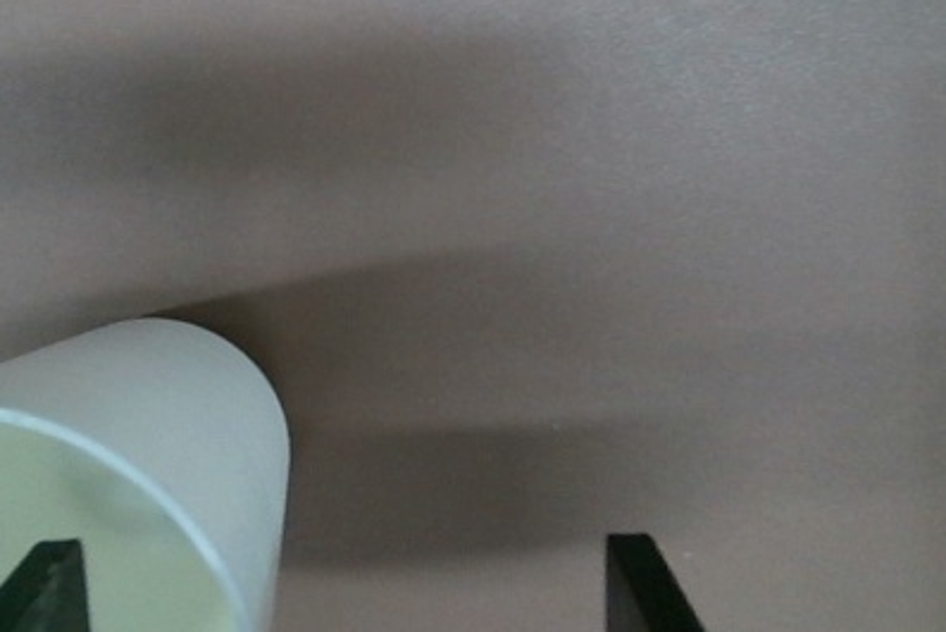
### I'm teleoperating. How do I nudge the gripper in its own frame to get to the cup at (x=132, y=437) in millimeters? A rough figure will do. Return JSON. Positive means right and down and forward.
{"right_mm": -26, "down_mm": -35, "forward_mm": -36}

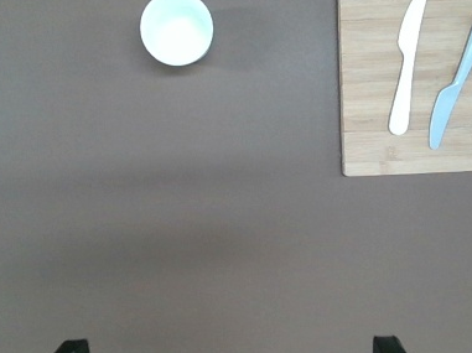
### I'm teleoperating. How do I nudge the gripper in its own frame to get to the cup at (x=176, y=26) in millimeters? A rough figure will do. Return JSON. Count right and down and forward as positive.
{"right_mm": -80, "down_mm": -175, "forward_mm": 383}

